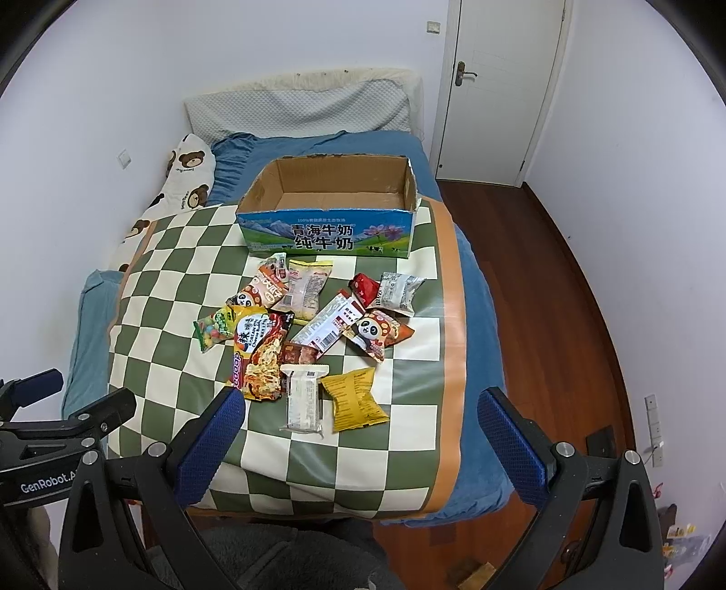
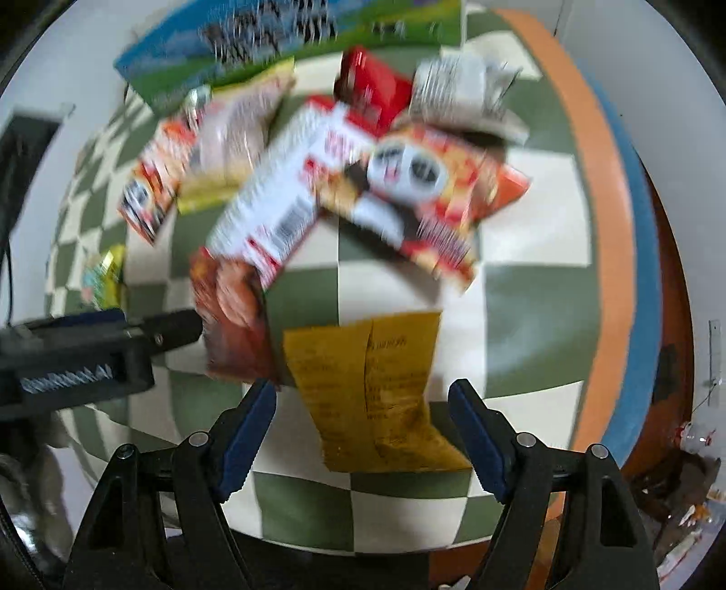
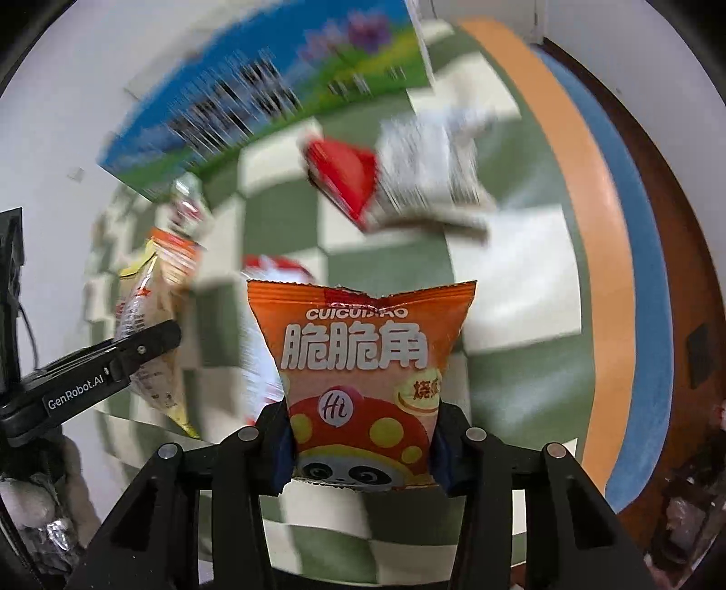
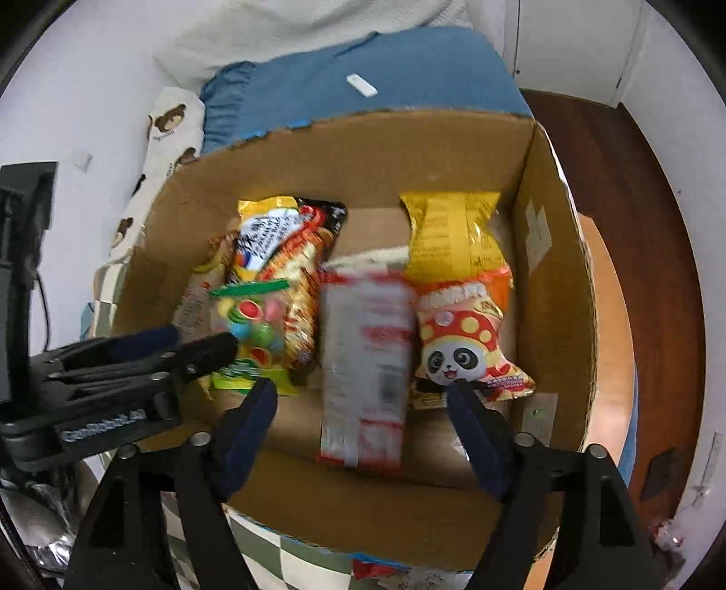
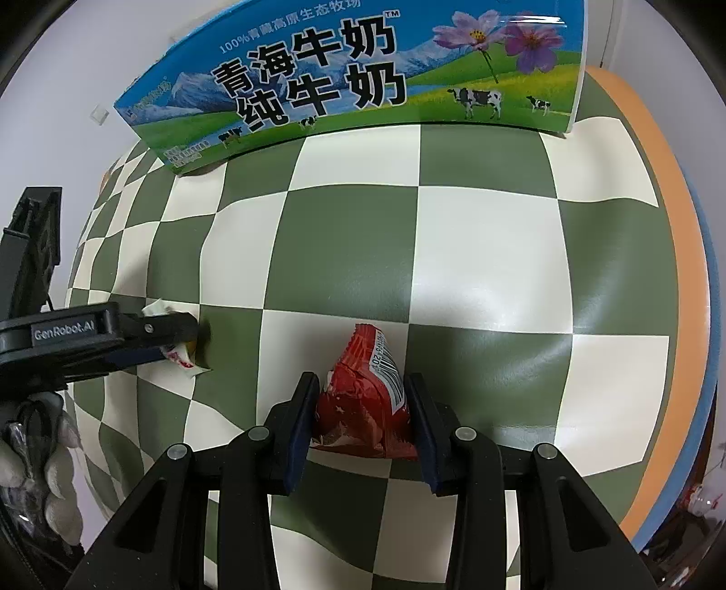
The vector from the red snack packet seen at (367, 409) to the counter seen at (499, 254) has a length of 104 mm.
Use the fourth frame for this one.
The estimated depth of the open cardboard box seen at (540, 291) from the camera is 147 mm.
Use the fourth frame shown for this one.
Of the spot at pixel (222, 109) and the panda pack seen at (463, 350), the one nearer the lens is the panda pack seen at (463, 350).
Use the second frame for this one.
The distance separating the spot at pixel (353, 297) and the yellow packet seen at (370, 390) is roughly 54 mm.
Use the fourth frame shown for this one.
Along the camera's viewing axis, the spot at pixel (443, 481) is 168 mm out.
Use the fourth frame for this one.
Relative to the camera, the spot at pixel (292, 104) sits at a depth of 769 mm.
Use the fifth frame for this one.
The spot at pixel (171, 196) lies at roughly 225 mm from the camera.
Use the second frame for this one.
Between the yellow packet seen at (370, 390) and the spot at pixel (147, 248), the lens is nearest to the yellow packet seen at (370, 390).
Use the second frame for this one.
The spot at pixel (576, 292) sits 132 mm from the camera.
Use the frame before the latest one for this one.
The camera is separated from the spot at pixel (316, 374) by 214 mm.
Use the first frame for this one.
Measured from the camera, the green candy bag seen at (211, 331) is 468 mm away.
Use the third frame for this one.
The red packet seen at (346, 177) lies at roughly 167 mm from the camera.
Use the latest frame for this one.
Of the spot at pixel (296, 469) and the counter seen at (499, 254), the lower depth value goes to the spot at pixel (296, 469).
